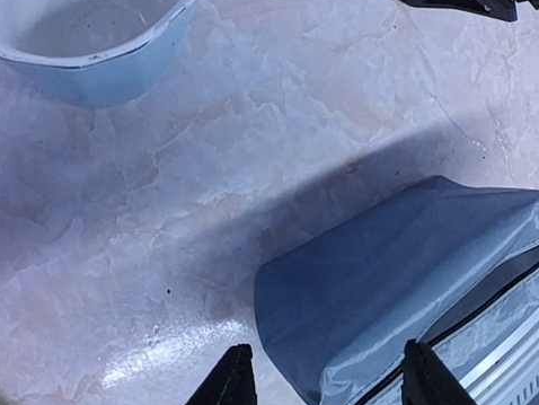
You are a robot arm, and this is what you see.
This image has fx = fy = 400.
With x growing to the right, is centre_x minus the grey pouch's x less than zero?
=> yes
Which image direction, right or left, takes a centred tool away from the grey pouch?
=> left
